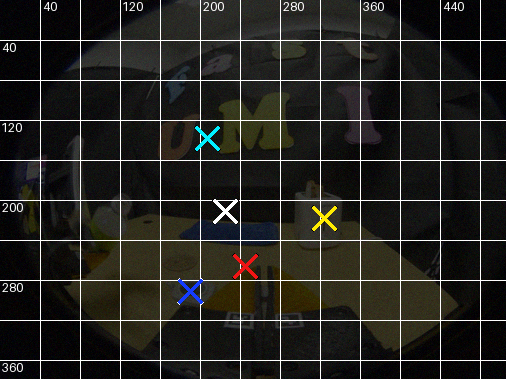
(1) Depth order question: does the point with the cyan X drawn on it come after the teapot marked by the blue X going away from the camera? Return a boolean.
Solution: true
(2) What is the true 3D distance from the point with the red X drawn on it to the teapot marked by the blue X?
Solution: roughly 18.9 centimeters
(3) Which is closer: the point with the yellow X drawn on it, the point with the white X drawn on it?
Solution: the point with the yellow X drawn on it
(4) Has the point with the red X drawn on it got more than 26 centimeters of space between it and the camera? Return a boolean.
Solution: true
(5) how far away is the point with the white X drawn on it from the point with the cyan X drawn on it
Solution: roughly 43.2 centimeters
